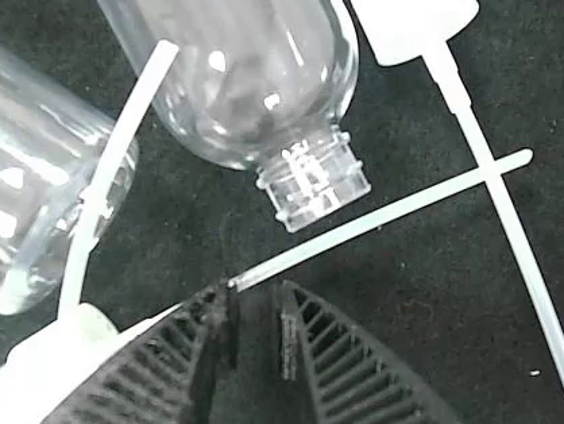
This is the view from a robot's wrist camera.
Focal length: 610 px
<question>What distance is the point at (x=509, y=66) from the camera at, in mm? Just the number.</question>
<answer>145</answer>
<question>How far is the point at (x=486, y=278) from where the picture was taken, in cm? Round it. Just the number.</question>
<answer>14</answer>
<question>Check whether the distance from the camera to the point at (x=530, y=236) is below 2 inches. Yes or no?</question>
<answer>no</answer>
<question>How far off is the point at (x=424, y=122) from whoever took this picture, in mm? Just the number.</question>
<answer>144</answer>
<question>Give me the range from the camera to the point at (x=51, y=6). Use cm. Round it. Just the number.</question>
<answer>15</answer>
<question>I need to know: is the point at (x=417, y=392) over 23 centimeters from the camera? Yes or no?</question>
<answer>no</answer>
